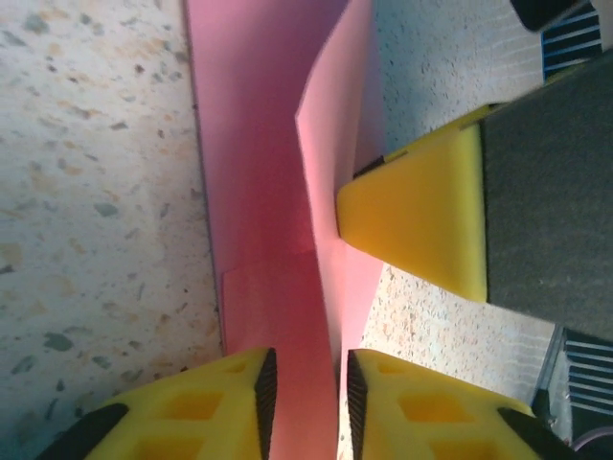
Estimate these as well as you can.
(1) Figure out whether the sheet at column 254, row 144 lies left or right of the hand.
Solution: Left
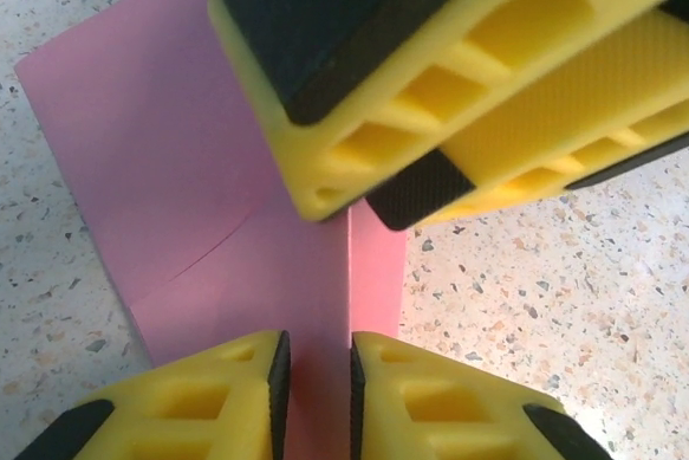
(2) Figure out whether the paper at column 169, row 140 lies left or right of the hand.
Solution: Left
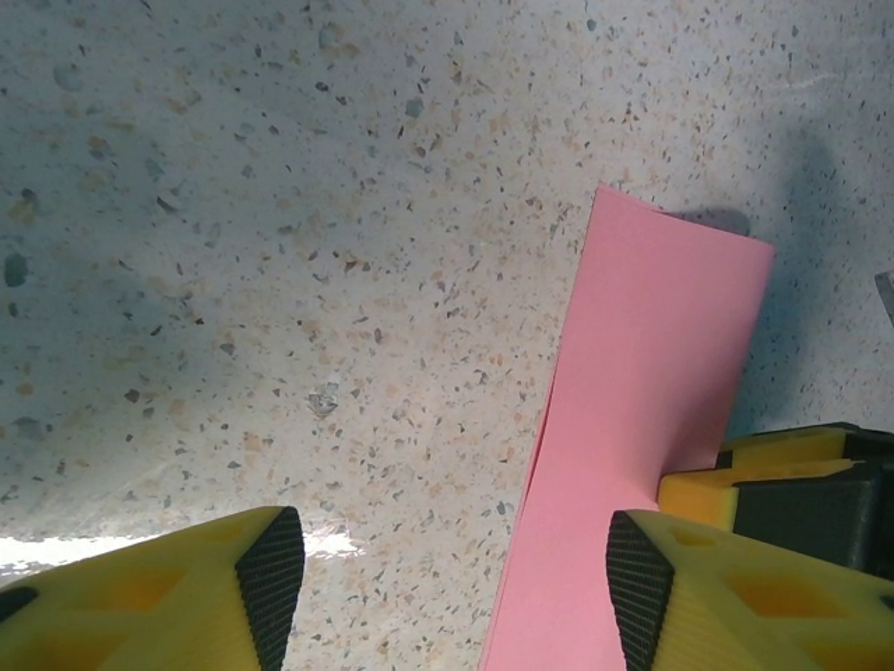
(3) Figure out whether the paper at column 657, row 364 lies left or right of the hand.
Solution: Right
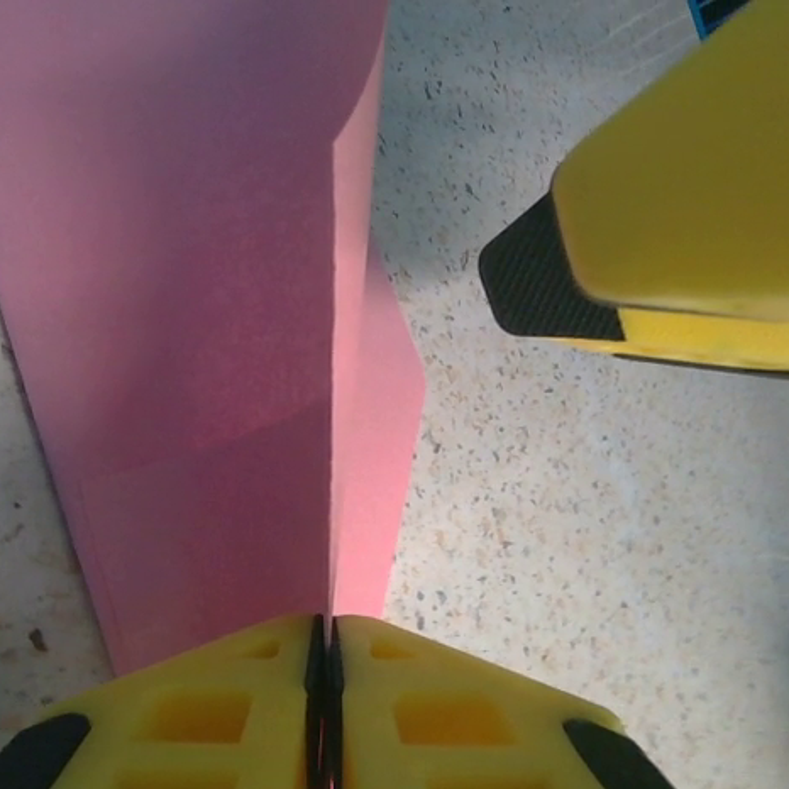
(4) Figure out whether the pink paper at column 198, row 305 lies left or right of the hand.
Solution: Left
